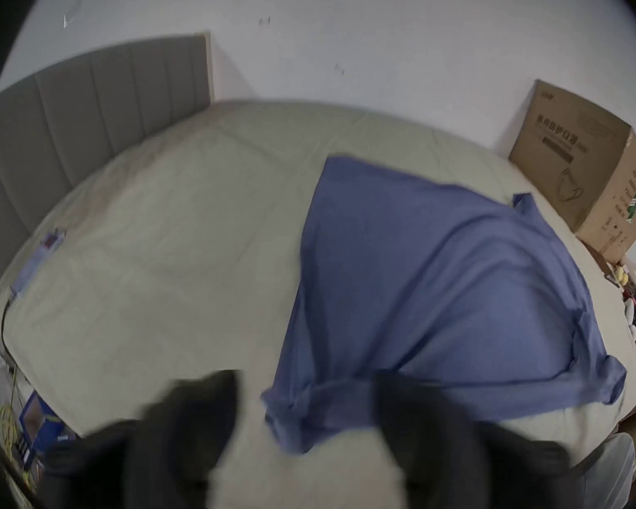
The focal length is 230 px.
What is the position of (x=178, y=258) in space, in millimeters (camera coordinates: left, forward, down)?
(161, 237, 2)

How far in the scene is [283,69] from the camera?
812mm

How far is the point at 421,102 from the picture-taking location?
83.8 cm

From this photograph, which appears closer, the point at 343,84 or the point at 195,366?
the point at 195,366

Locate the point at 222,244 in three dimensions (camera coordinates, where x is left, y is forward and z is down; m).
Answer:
(0.112, 0.259, -0.013)

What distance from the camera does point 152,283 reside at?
0.687 ft

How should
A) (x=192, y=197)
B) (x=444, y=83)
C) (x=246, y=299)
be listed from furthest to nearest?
(x=444, y=83) → (x=192, y=197) → (x=246, y=299)

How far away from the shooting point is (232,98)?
2.999 ft

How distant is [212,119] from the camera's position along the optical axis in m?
0.64

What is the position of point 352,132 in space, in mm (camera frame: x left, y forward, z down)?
(-97, 593, -340)

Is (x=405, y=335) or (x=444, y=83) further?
(x=444, y=83)

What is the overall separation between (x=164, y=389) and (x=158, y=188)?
1.112ft

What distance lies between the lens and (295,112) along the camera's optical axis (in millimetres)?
722

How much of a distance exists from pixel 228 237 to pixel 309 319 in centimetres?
14.7

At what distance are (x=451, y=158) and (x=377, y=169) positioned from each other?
13.84 inches

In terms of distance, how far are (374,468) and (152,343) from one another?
215 millimetres

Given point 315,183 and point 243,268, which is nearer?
point 243,268

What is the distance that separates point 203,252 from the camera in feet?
0.81

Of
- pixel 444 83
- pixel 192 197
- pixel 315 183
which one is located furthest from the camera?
pixel 444 83

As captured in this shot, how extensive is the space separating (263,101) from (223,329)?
1.03m

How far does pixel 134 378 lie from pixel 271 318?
14.1cm

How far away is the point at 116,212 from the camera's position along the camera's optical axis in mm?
288

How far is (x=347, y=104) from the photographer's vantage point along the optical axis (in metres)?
0.91
